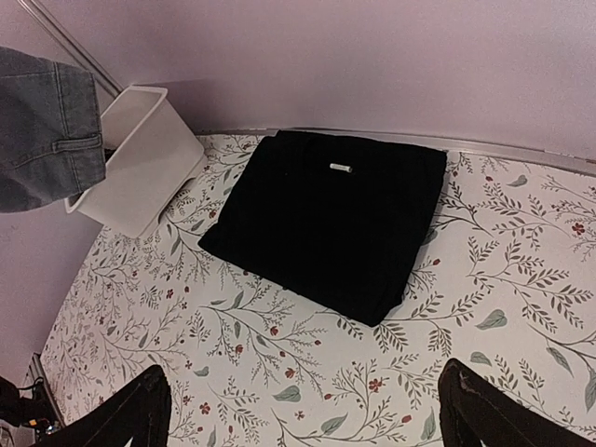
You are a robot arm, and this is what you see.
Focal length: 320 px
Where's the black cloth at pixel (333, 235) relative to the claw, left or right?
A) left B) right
B
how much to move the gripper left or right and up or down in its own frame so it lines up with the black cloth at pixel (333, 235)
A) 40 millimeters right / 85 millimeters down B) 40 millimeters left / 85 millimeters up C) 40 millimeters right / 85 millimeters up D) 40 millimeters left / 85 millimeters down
A
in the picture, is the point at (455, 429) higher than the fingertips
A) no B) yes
A
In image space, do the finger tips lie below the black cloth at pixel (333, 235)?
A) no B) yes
B
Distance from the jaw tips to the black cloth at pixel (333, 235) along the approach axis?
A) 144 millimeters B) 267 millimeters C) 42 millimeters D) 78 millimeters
B
